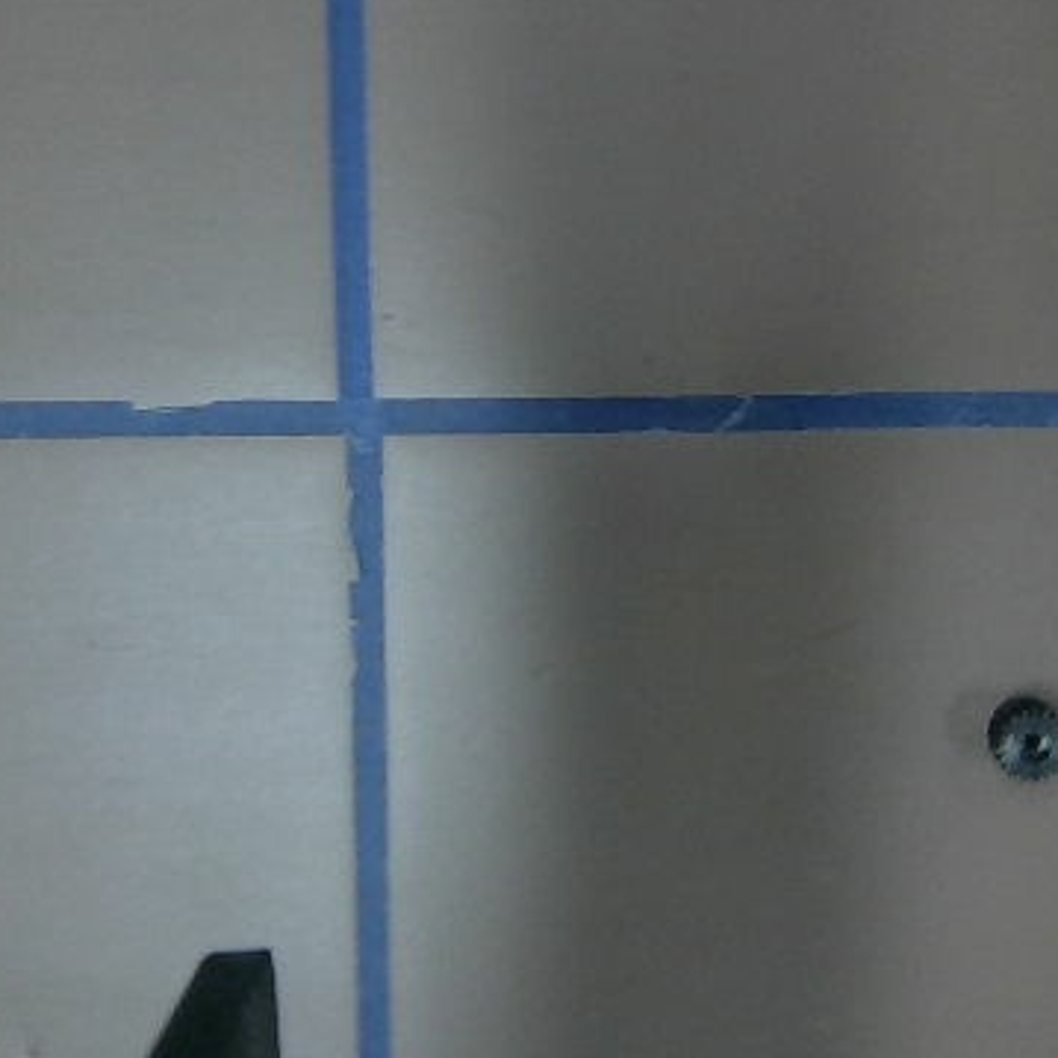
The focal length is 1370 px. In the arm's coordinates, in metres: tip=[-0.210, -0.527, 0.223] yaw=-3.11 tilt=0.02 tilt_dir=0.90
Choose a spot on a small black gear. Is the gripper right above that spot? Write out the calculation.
Small black gear: pixel (1032, 741)
Where the gripper would land: (638, 583)
Error right in the image ≈ 0.111 m
Error up in the image ≈ -0.048 m
Image right, in the arm's axes = (cos(yaw), sin(yaw)) = (cos(-3.11), sin(-3.11)) = (-1.000, -0.032)
Image up, in the arm's axes = (-sin(yaw), cos(yaw)) = (0.032, -1.000)
Move = error right * image right + error up * image up = 0.111 * (-1.000, -0.032) + (-0.048) * (0.032, -1.000) = (-0.113, 0.044) m
New position = tip + move = (-0.210, -0.527) + (-0.113, 0.044) = (-0.323, -0.483) m
Length of the move = sqrt((-0.113)^2 + 0.044^2) = 0.121 m
Lined up (within 0.02 m)? 0.121 >= 0.02, so no
